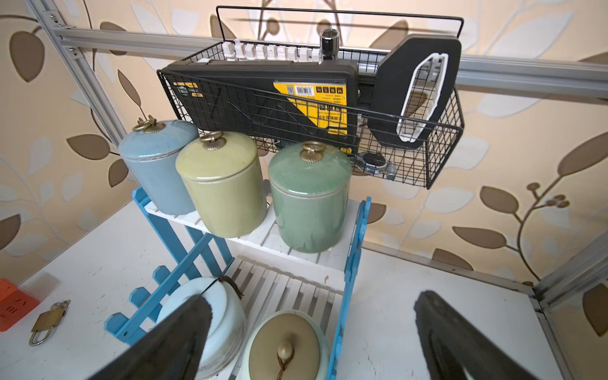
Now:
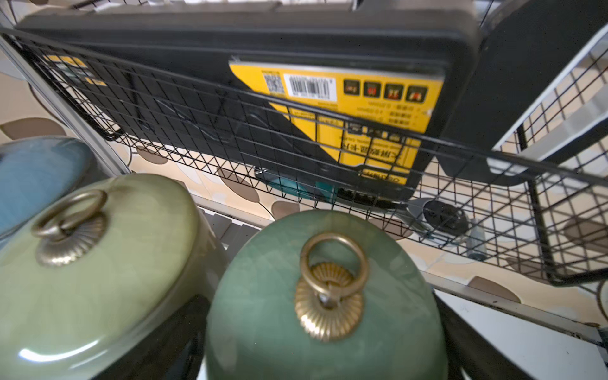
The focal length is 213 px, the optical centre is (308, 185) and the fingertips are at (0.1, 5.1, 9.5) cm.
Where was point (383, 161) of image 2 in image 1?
[335, 122]
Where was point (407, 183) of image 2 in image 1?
[347, 133]
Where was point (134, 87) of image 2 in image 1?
[220, 95]
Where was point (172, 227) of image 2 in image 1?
[247, 144]
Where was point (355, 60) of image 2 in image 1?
[318, 79]
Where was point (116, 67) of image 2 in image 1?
[216, 86]
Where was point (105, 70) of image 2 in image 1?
[209, 87]
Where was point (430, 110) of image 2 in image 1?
[345, 96]
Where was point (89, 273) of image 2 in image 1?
[224, 152]
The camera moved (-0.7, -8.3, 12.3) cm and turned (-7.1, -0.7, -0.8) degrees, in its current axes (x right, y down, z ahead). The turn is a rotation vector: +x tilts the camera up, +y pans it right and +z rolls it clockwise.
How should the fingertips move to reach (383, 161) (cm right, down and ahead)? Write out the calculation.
Same point in image 1: (335, 122)
Lens distortion: small, but non-square pixels can throw off triangulation
Depth by eye: about 11.0 cm
Right of the camera = (x - centre x) * depth / focal length = (383 - 308) * 11.0 / 213 = 3.9 cm
Down from the camera = (y - centre y) * depth / focal length = (161 - 185) * 11.0 / 213 = -1.2 cm
From the fingertips = (right, down, depth) - fingertips = (3.9, -1.2, 11.0) - (0.1, 5.1, 9.5) = (3.8, -6.3, 1.5) cm
If I closed now, would that point be between the fingertips? no
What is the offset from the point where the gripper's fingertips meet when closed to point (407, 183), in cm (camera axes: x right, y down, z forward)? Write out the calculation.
Same point in image 1: (347, 133)
Lens distortion: small, but non-square pixels can throw off triangulation
Depth by eye: about 12.0 cm
Right of the camera = (x - centre x) * depth / focal length = (407 - 308) * 12.0 / 213 = 5.6 cm
Down from the camera = (y - centre y) * depth / focal length = (183 - 185) * 12.0 / 213 = -0.1 cm
From the fingertips = (right, down, depth) - fingertips = (5.6, -0.1, 12.0) - (0.1, 5.1, 9.5) = (5.5, -5.2, 2.5) cm
If I closed now, would that point be between the fingertips? no
